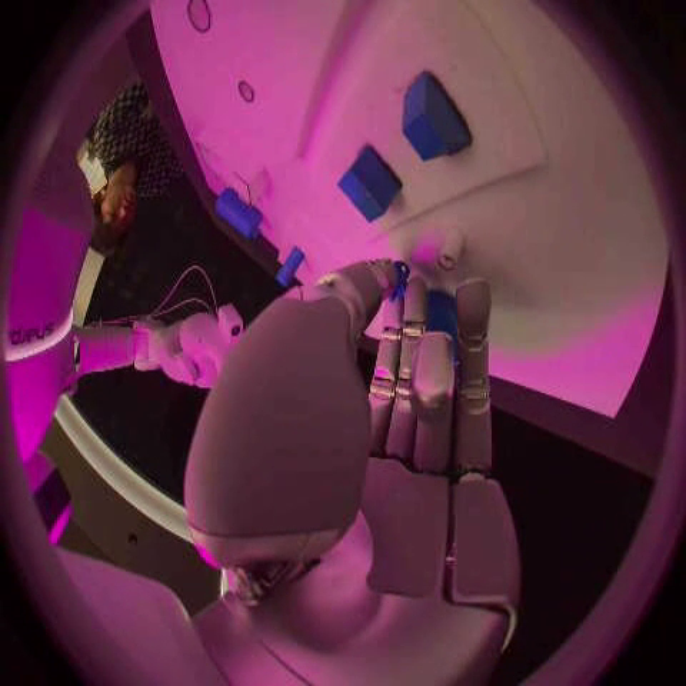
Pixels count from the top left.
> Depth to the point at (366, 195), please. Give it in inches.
Somewhere near 2.7 inches.
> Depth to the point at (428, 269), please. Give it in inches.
Somewhere near 4.7 inches.
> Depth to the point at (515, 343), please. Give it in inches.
Somewhere near 4.1 inches.
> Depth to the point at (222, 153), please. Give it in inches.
Somewhere near 4.6 inches.
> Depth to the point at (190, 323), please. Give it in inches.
Somewhere near 10.6 inches.
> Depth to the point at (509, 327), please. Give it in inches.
Somewhere near 3.9 inches.
